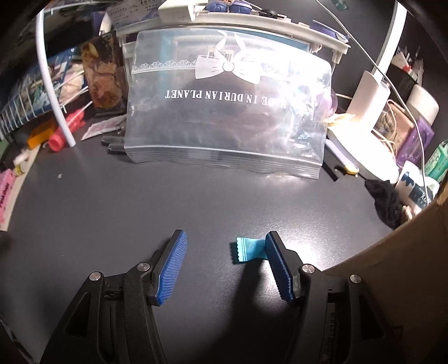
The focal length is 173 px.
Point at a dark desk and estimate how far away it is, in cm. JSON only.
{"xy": [111, 218], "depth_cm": 13.3}
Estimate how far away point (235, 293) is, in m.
0.108
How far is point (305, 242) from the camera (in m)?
0.134
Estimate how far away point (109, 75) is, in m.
0.186
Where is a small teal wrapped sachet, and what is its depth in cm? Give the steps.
Pixel: (247, 250)
Edges: (249, 238), (252, 260)
Apparent size = sqrt((252 - 249)^2 + (260 - 238)^2) = 22 px
Real size ≈ 1.7 cm
Depth = focal length * real size / apparent size = 173 * 1.7 / 22 = 13.4 cm
